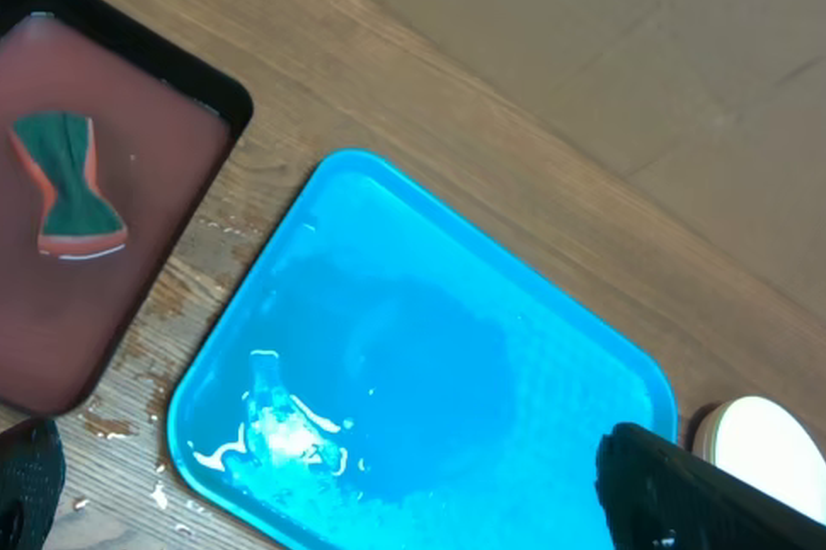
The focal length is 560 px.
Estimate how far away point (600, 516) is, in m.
0.450
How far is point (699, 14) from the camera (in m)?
0.503
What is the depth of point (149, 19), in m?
0.456
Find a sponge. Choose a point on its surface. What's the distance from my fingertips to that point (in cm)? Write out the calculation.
Where the fingertips would meet: at (327, 447), depth ~ 9.5 cm
Sponge: at (82, 227), depth ~ 33.7 cm
Forward = object depth - fingertip depth = 33.7 - 9.5 = 24.2 cm
Right of the fingertips ~ -15.2 cm
Down from the fingertips ~ -4.9 cm
Total distance = sqrt(forward**2 + right**2 + down**2) = sqrt(24.2**2 + (-15.2)**2 + (-4.9)**2) = 29.0 cm
